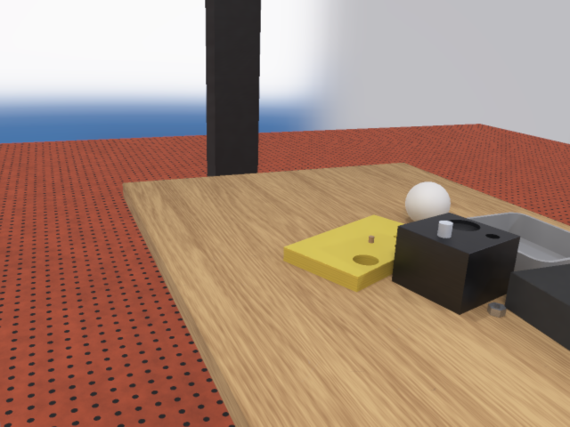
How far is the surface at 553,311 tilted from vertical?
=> 0 degrees
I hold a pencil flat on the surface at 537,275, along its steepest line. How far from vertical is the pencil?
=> 90 degrees
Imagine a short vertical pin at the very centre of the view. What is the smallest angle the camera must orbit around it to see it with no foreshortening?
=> 19 degrees
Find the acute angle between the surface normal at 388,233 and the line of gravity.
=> 0 degrees
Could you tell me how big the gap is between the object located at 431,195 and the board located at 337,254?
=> 40 millimetres
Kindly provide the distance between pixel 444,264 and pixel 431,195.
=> 240 millimetres
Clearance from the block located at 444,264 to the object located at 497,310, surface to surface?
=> 11 millimetres
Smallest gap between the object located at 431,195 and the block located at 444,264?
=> 118 millimetres
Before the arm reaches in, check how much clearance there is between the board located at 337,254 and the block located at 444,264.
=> 11 millimetres
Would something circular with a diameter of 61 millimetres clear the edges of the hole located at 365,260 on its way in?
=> no
